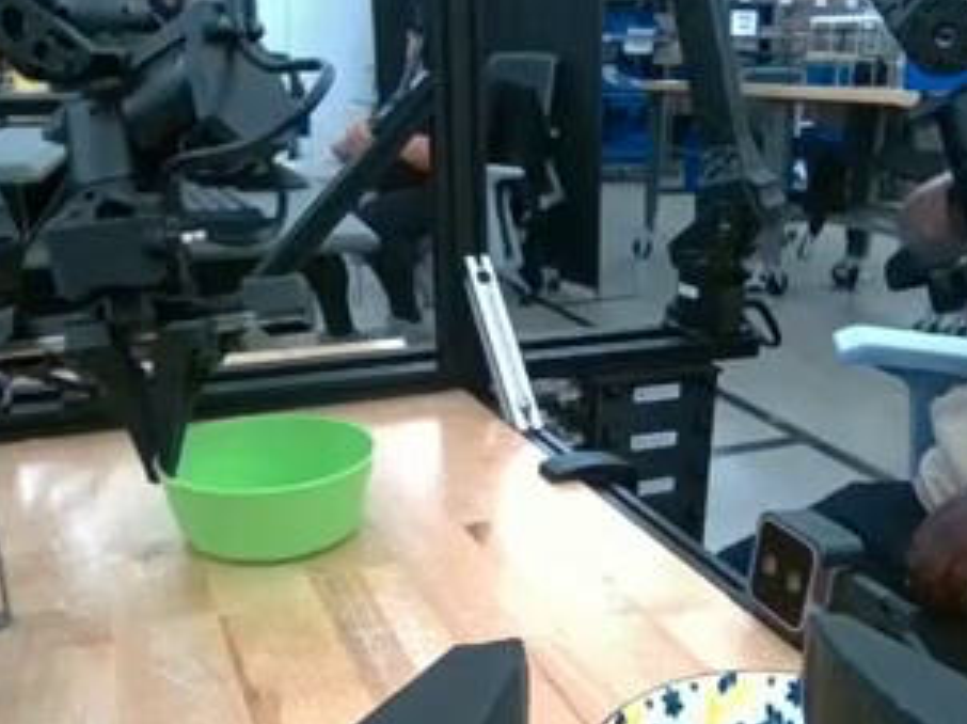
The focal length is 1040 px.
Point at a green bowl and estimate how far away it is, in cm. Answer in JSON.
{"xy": [270, 456], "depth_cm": 60.5}
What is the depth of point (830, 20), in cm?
363.2
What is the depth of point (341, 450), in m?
0.600
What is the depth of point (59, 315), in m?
0.537
